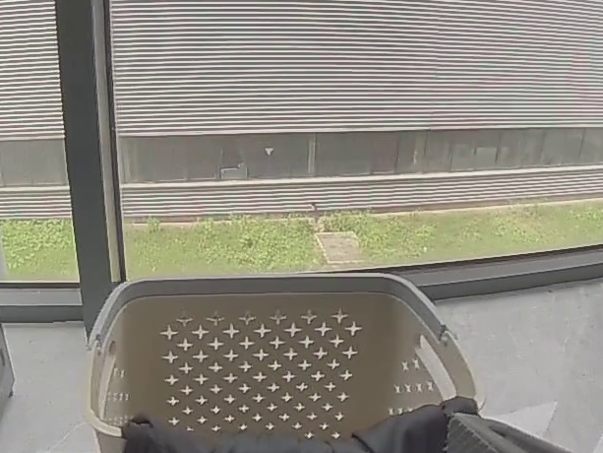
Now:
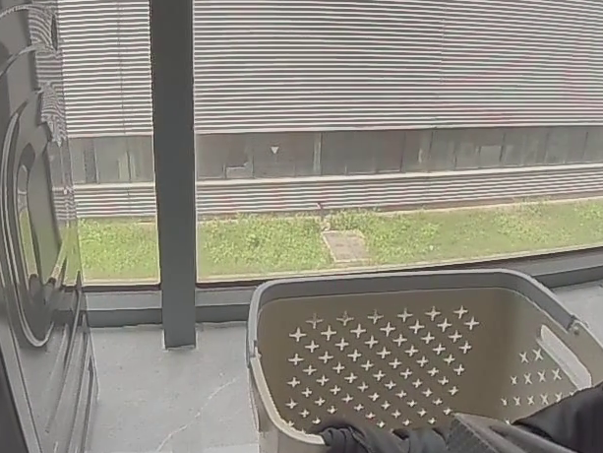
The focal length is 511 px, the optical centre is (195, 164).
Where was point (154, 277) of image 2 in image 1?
[80, 275]
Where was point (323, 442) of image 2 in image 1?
[122, 436]
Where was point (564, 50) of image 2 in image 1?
[504, 48]
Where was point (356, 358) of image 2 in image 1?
[232, 359]
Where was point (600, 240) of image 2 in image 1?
[553, 244]
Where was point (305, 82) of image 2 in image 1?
[225, 83]
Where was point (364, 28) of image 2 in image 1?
[284, 28]
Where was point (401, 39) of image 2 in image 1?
[324, 39]
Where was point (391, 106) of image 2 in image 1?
[316, 107]
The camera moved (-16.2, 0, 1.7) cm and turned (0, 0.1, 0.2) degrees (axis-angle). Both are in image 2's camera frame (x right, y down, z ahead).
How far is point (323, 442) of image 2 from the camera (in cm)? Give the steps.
In image 1: (122, 436)
Lens distortion: too large to triangulate
Depth by eye ≈ 36.9 cm
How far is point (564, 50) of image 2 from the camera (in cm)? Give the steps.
In image 1: (504, 48)
Lens distortion: too large to triangulate
Depth by eye ≈ 101.1 cm
